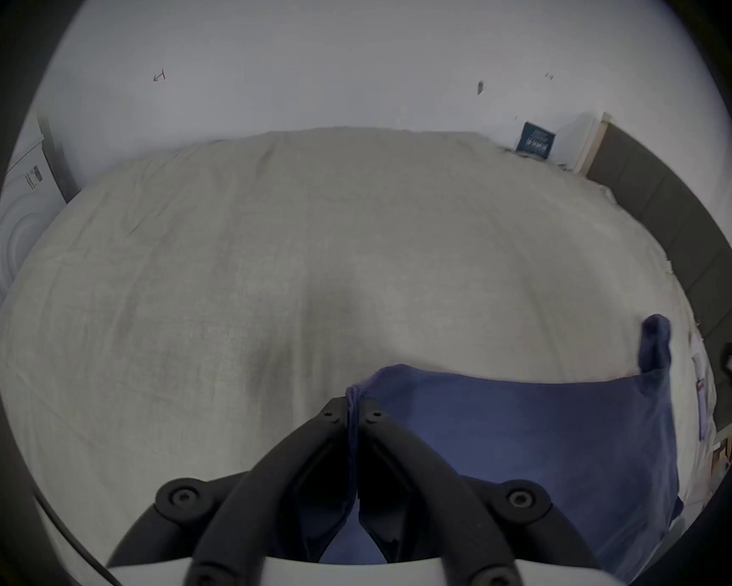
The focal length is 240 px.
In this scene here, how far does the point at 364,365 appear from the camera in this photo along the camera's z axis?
0.165 meters

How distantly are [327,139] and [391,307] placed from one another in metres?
0.448

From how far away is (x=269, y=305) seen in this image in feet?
0.609

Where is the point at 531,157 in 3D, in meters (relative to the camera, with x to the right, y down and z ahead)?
(0.588, -0.474, 0.625)

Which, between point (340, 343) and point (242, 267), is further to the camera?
point (242, 267)

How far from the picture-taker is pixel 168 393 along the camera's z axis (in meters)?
0.129

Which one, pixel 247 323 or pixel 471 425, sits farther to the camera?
pixel 247 323

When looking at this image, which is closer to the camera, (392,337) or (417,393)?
(417,393)

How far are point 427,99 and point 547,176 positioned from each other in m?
0.417

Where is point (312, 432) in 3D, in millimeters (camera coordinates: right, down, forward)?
(-19, 50, 76)

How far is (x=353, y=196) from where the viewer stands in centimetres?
29.7

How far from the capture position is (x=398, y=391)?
0.500ft

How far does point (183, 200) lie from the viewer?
0.925 feet

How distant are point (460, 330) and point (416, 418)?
82mm

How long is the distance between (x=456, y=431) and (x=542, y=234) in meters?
0.316

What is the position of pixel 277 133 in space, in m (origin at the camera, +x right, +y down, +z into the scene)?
(-0.224, -0.413, 0.501)

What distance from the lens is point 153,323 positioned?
0.525 ft

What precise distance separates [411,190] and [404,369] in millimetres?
258

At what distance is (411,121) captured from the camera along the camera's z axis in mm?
611

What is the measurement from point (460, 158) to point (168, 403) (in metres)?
0.610

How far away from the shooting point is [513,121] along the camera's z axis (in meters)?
0.598

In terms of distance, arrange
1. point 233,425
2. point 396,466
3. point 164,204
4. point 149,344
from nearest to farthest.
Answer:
point 396,466
point 233,425
point 149,344
point 164,204

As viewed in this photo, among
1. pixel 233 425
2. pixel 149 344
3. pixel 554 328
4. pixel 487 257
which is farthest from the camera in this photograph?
pixel 487 257
